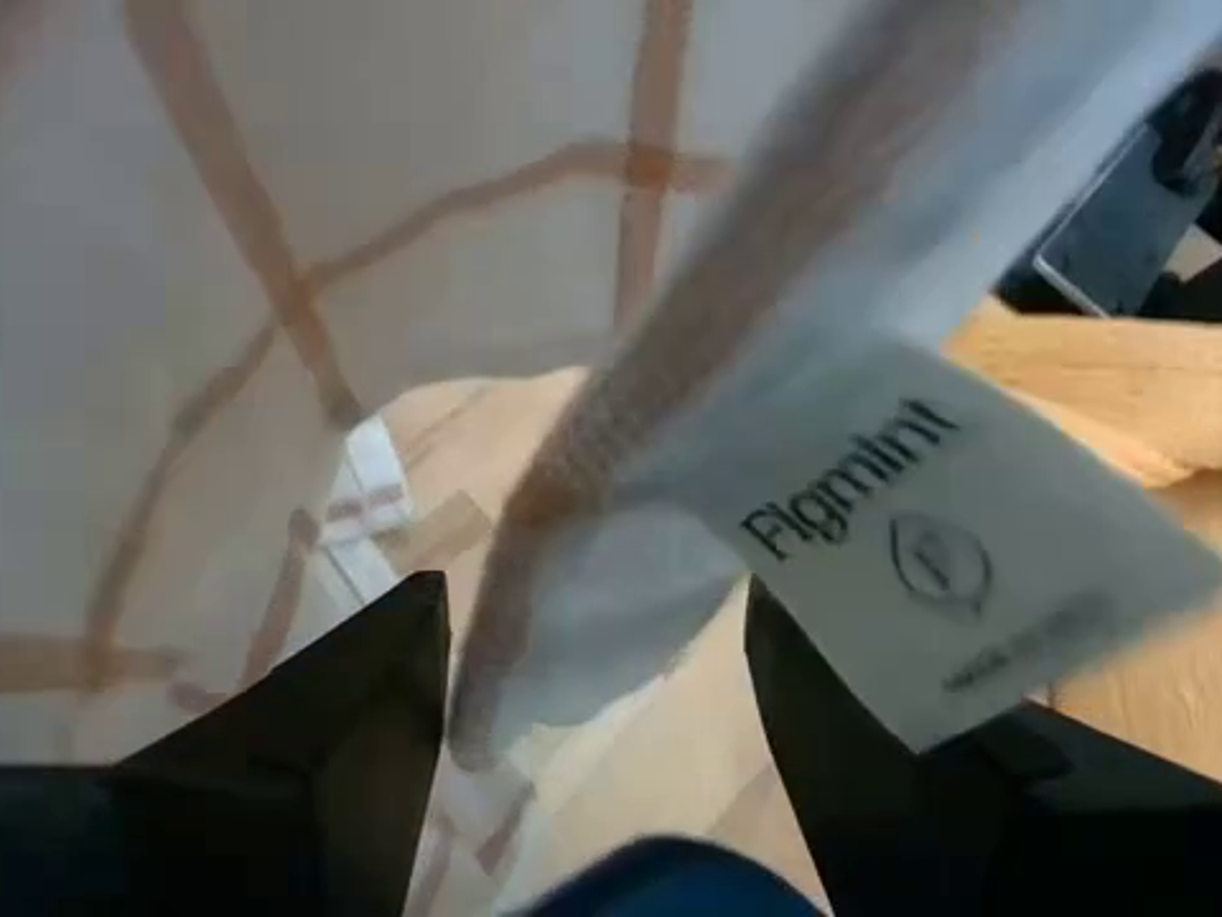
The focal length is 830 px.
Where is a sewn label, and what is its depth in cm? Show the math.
Pixel: (968, 561)
Edge pixels: (815, 381), (1075, 667)
Size in pixels = √((1075 − 815)² + (667 − 381)²) = 387 px
Real size ≈ 2.8 cm
Depth = focal length × real size ÷ size in pixels = 830 × 2.8 ÷ 387 = 6.0 cm
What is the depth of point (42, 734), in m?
0.193
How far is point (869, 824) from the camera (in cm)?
7.4
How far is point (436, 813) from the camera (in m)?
0.217
